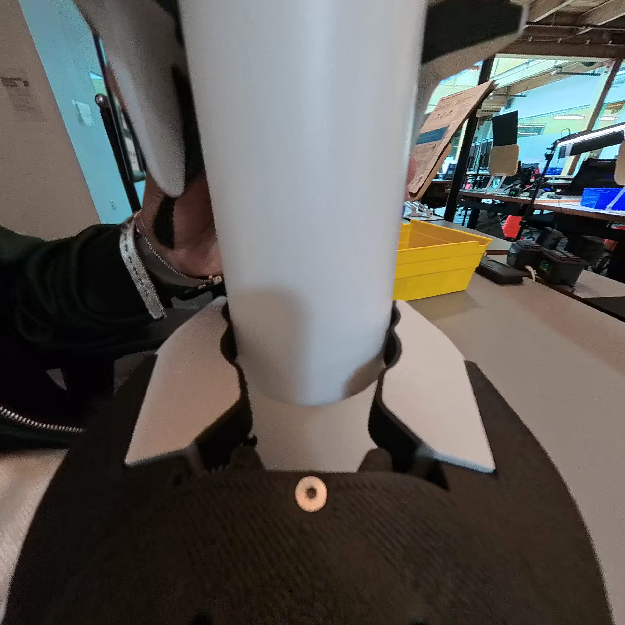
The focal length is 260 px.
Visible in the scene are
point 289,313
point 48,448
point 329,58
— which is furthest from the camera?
point 48,448

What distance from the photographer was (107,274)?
9.02 inches

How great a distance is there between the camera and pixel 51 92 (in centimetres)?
271.5

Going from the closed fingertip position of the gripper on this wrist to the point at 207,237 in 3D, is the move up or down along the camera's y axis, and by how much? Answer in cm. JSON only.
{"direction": "up", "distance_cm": 4.1}

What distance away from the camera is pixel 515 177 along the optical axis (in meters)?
2.629

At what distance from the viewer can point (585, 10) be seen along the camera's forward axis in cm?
457.1

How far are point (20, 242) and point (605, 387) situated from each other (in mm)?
642

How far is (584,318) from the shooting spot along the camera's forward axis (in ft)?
1.391

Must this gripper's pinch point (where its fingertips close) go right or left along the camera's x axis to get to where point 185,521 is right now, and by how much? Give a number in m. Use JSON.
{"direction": "left", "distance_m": 0.022}

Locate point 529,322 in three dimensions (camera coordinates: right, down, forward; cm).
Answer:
(34.3, 1.6, 41.4)

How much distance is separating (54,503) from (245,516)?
39mm

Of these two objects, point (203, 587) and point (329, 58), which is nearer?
point (203, 587)

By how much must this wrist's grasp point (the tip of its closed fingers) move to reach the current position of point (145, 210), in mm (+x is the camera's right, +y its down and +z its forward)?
(-106, -58, 21)

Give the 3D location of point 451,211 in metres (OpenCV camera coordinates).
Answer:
(0.789, -0.576, 1.494)

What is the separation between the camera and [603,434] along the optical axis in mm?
241

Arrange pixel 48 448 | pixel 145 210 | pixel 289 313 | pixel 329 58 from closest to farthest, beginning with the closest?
pixel 329 58, pixel 289 313, pixel 145 210, pixel 48 448

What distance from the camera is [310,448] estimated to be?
228mm

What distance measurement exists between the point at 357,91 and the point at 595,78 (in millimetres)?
8521

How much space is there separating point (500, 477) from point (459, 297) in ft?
1.629

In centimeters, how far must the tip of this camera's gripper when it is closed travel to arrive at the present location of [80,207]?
437.6

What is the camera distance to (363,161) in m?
0.071

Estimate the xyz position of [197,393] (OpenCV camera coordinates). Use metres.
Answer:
(-0.033, 0.023, 0.075)

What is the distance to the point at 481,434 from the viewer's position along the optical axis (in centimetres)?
6.6

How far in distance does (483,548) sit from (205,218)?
0.170 meters

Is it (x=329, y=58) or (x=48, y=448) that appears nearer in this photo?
(x=329, y=58)

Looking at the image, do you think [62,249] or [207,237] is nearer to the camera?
[207,237]
